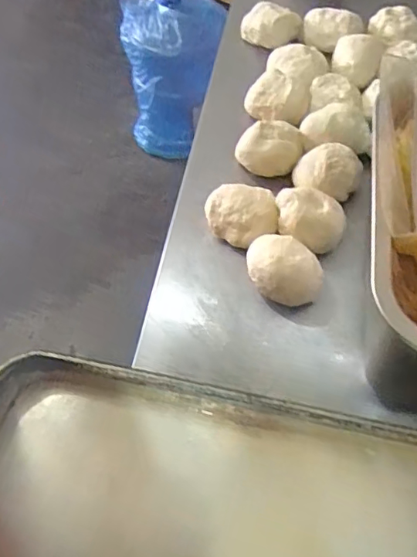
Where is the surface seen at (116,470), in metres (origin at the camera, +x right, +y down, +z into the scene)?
(-0.069, 0.145, 0.393)

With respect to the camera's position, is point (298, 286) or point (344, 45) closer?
point (298, 286)

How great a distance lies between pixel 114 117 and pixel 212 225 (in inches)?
56.61

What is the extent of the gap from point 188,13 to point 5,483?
129.3 cm

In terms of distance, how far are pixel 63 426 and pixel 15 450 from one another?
40 millimetres

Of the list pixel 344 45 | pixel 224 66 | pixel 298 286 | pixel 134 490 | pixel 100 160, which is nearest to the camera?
pixel 134 490

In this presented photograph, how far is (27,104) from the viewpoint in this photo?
2.05m

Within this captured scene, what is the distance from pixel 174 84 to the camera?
1491mm

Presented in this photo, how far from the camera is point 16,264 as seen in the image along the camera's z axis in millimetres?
1550

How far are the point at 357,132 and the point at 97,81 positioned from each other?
61.67 inches

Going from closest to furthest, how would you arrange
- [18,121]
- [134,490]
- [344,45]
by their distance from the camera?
[134,490], [344,45], [18,121]

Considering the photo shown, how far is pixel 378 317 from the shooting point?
47.5 centimetres

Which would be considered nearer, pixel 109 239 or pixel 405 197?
pixel 405 197

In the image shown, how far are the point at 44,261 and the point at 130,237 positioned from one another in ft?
0.86

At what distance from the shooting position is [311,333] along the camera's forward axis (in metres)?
0.49

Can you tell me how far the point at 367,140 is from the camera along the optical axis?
0.60 meters

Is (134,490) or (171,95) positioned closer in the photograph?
(134,490)

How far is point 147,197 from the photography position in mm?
1600

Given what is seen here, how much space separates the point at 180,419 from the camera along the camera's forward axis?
0.40 m

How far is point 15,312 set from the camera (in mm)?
1441

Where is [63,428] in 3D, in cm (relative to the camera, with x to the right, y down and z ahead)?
(-11.3, 11.7, 41.0)

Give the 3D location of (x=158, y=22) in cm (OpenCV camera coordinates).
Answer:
(-12.8, -66.3, 141.2)

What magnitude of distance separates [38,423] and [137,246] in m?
1.13
